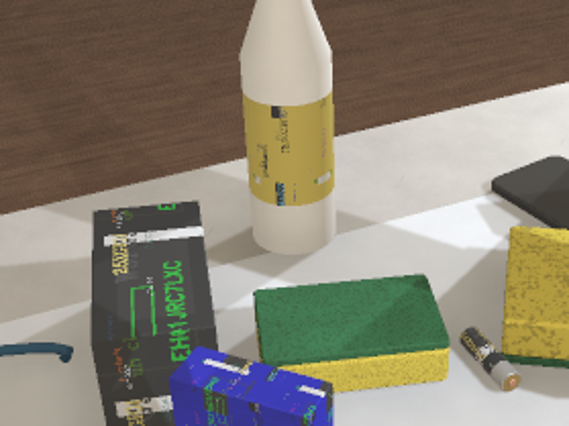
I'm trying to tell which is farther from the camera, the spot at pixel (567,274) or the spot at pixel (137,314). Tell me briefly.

The spot at pixel (567,274) lies farther out.

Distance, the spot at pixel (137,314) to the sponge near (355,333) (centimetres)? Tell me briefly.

It comes to 13.1 centimeters.

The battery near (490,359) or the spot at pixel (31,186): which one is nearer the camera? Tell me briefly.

Should be the battery near (490,359).

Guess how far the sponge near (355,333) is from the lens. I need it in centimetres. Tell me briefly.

The depth is 62.3 centimeters.

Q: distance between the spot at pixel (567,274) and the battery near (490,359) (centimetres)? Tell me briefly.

About 8.4 centimeters, straight-line.

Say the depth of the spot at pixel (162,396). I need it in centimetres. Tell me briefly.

Somewhere near 57.9 centimeters.

